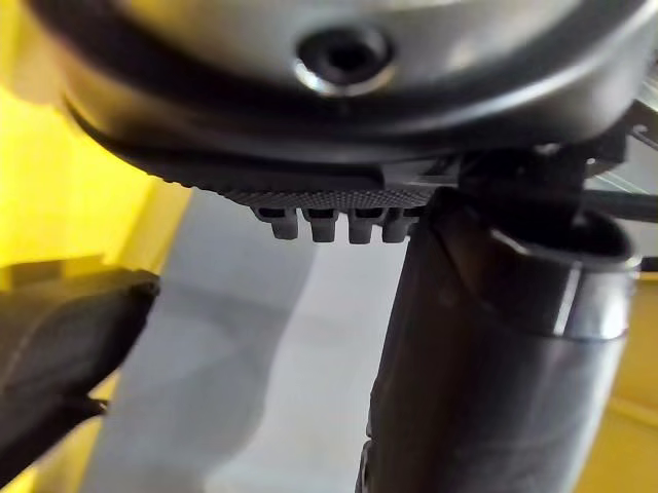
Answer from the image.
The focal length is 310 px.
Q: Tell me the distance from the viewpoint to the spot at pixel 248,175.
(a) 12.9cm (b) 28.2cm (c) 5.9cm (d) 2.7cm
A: (c)
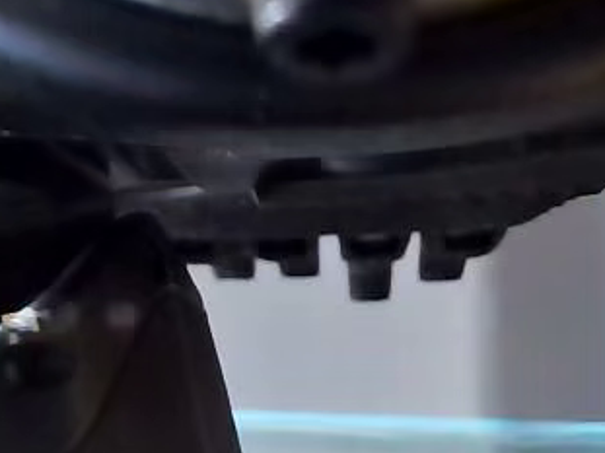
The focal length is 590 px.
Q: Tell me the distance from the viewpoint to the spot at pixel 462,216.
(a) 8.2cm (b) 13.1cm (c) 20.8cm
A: (a)
